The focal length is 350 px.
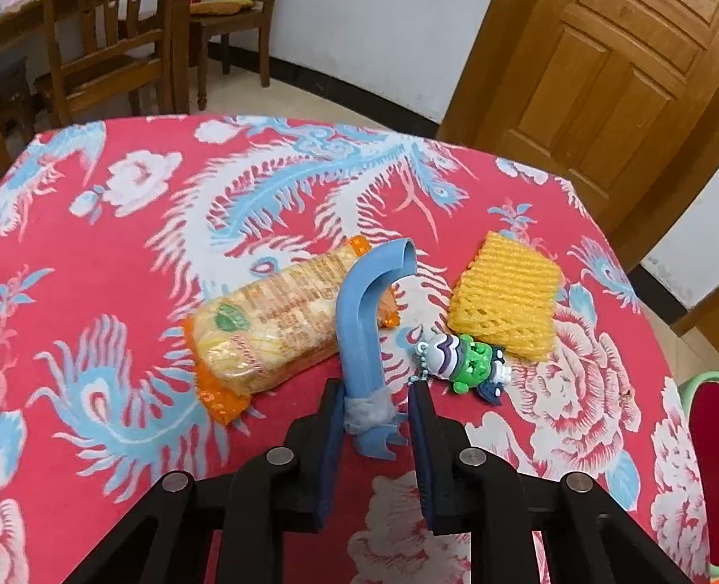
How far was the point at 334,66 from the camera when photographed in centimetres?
137.3

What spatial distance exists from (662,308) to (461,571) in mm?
1577

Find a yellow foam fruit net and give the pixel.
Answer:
[507,302]

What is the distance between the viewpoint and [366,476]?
12.5cm

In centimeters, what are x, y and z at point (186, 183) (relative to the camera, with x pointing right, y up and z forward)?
(-11.5, 7.2, 20.3)

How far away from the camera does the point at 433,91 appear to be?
1218 mm

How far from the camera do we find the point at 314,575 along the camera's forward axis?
0.10 meters

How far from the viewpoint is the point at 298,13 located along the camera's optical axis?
124.9cm

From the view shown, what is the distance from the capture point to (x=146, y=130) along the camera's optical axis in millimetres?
234

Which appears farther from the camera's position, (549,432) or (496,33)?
(496,33)

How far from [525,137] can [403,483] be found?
1536 mm

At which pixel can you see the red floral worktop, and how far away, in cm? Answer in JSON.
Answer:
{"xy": [106, 263], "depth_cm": 15.6}

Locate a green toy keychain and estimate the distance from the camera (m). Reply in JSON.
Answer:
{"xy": [465, 362], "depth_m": 0.145}

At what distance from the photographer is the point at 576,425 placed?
0.15m

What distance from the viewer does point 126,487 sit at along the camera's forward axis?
0.327 feet

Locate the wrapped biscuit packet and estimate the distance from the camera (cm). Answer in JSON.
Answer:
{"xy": [270, 333], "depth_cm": 13.1}

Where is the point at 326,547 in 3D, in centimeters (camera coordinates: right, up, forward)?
(-1.4, -9.5, 10.5)

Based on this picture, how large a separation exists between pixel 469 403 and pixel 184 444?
0.418 ft

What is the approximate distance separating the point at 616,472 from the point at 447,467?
0.503ft

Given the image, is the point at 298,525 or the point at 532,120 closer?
the point at 298,525
